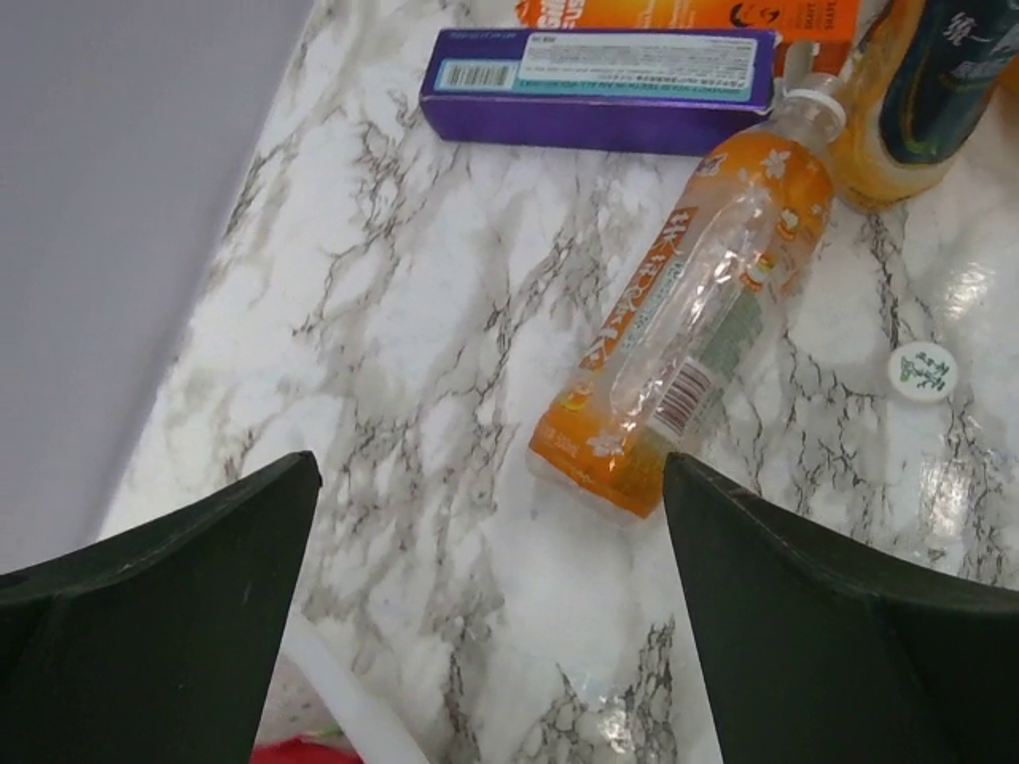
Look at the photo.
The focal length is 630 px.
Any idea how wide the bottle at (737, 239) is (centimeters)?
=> 6.1 centimeters
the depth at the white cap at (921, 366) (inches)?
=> 11.0 inches
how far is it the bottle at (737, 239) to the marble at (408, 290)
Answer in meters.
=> 0.188 meters
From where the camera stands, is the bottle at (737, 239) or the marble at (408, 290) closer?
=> the bottle
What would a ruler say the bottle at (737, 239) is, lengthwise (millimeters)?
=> 214 millimeters
